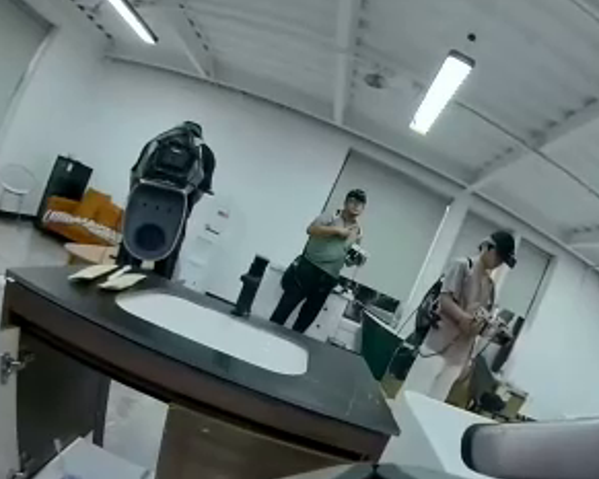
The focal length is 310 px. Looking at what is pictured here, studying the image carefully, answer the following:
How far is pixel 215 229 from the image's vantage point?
3.822 meters

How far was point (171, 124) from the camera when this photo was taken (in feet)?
14.210

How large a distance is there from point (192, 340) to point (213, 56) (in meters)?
4.464

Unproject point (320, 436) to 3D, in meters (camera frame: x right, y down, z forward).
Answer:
(0.024, 0.330, 0.456)

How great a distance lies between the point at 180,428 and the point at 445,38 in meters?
2.792

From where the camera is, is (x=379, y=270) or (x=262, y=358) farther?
(x=379, y=270)

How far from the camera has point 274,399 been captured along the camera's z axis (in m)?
0.464

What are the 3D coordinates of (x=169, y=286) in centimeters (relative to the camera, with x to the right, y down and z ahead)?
(-38.5, 12.8, 91.3)

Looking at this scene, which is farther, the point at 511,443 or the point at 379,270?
the point at 379,270

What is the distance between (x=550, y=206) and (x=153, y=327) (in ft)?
14.634

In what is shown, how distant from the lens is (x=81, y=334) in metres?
0.489

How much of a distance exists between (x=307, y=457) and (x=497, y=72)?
2.832m

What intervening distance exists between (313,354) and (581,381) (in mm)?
5385

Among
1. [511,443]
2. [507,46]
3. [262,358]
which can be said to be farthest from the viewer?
[507,46]

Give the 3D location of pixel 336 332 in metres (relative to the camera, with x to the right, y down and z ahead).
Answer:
(0.416, 1.076, 3.511)

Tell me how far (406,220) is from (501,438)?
4.247 metres

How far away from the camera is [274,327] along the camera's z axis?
2.958 feet

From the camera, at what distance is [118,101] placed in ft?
14.419

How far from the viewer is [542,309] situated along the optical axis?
357.2 centimetres

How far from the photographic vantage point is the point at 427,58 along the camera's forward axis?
7.930 feet

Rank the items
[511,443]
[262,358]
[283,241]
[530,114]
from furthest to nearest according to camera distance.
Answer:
1. [283,241]
2. [530,114]
3. [262,358]
4. [511,443]

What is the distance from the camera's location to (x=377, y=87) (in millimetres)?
2525

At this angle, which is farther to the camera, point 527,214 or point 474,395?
point 527,214
